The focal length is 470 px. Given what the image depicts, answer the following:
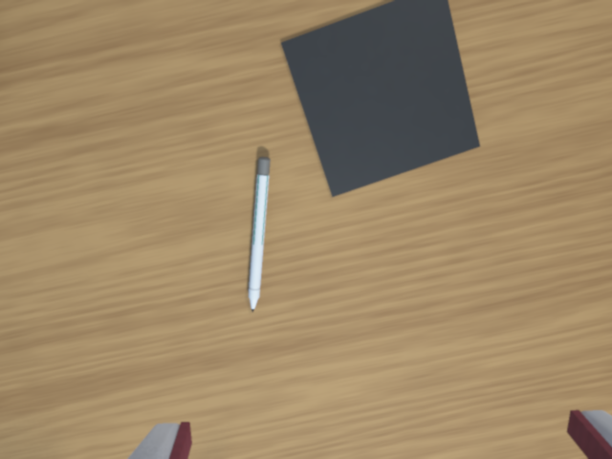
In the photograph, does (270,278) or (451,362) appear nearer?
(270,278)

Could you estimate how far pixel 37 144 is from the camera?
32.0 cm

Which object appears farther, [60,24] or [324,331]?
[324,331]

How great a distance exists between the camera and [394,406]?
1.318ft

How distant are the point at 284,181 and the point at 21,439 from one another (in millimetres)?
315

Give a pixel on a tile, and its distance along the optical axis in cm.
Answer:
(383, 92), 31.8 cm

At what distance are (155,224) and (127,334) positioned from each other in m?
0.095

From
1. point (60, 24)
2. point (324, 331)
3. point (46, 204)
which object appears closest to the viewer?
point (60, 24)

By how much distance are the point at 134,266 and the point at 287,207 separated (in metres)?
0.123

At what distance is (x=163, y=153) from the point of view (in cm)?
32.6

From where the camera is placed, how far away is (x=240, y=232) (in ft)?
1.137

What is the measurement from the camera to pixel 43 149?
0.321 meters

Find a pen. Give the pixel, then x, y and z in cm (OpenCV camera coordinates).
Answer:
[258,229], at (-3.4, 0.0, 33.8)

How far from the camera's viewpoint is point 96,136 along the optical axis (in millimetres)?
320

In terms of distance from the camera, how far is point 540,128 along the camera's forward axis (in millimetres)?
333

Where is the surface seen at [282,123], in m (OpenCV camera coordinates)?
(-0.016, -0.073, 0.324)

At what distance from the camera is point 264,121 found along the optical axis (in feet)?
1.058

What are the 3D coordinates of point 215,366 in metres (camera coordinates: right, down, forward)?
(-0.074, 0.112, 0.381)

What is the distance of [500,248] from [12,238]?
36.3 centimetres
